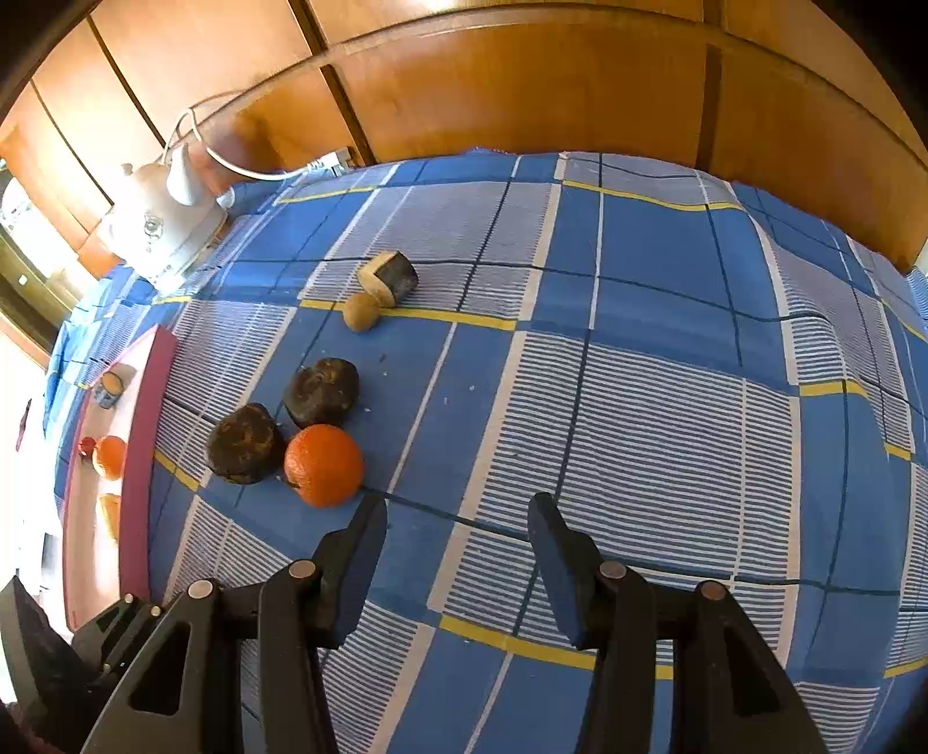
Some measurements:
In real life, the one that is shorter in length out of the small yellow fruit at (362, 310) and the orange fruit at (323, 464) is the small yellow fruit.
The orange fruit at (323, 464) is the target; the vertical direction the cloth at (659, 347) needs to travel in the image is down.
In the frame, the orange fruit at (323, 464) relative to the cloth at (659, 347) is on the left.
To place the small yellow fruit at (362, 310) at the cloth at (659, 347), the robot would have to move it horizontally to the right in the image.
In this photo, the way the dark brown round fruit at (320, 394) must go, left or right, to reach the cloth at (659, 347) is right.
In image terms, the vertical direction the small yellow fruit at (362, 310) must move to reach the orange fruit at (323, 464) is down.
